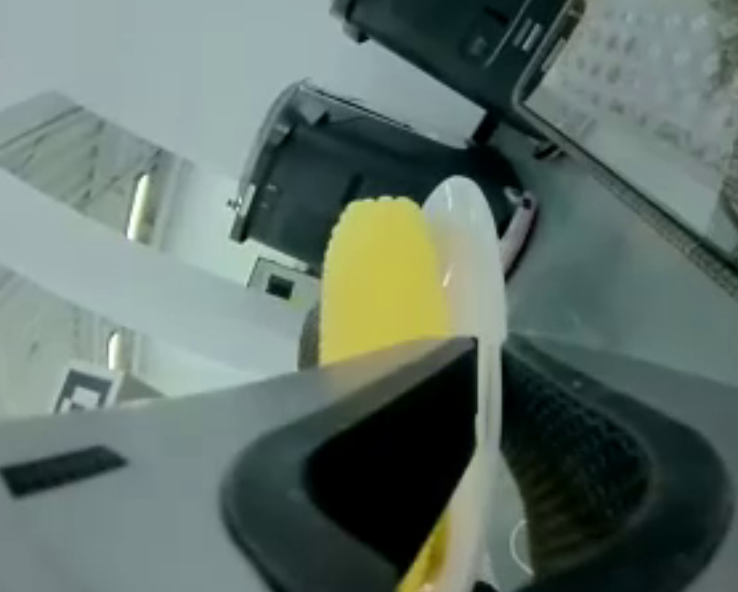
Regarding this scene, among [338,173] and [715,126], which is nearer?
[715,126]

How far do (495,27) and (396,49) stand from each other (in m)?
0.34

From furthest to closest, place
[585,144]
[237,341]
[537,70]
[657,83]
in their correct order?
[237,341] → [537,70] → [585,144] → [657,83]

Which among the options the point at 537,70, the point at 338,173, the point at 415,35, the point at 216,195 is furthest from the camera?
the point at 216,195

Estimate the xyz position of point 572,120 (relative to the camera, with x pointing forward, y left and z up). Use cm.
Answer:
(38.0, -22.4, 18.9)

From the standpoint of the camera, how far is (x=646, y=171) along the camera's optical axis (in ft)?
0.89

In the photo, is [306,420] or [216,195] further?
[216,195]

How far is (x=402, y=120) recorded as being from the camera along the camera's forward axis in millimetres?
1592

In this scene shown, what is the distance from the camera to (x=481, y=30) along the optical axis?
1037mm

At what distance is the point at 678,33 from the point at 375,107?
1.56 meters

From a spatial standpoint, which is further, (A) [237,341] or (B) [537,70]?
(A) [237,341]

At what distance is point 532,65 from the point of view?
1.621 feet

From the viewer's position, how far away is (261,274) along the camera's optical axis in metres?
2.23

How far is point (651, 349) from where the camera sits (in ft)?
2.83

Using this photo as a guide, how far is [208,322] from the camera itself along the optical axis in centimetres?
163.7

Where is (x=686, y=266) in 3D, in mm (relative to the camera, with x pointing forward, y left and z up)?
(785, -743, 19)

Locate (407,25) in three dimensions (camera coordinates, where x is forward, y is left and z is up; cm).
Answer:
(106.7, -7.8, 82.7)

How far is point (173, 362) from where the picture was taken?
430.2cm

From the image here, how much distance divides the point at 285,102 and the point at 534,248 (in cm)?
104.2

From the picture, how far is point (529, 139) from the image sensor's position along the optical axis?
1.55 m

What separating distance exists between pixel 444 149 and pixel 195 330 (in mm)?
1190

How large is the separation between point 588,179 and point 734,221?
114.7 centimetres

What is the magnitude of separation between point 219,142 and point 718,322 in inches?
85.60
